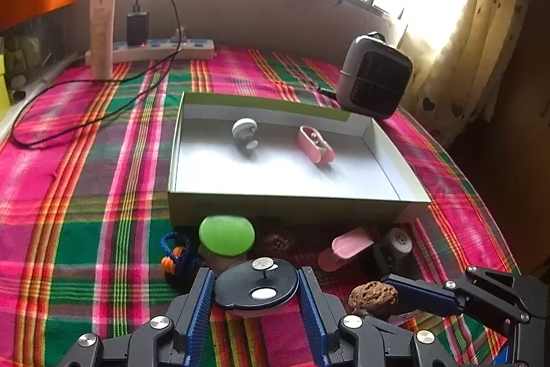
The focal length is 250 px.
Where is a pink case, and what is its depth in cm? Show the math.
Pixel: (315, 143)
Opposite edges: (299, 127), (329, 164)
Size in the image = sqrt((329 - 299)^2 + (164 - 127)^2) = 48 px
Actual size ≈ 5.0 cm
Depth = focal length * actual size / size in the image = 250 * 5.0 / 48 = 26.0 cm
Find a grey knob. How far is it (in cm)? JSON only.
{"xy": [245, 133], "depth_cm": 24.1}
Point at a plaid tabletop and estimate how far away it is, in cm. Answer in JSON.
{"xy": [52, 186], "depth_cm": 17.1}
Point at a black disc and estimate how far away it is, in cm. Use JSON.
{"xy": [255, 290], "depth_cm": 10.9}
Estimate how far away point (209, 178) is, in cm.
21.0
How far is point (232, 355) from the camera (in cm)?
13.0
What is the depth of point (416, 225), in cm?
23.5
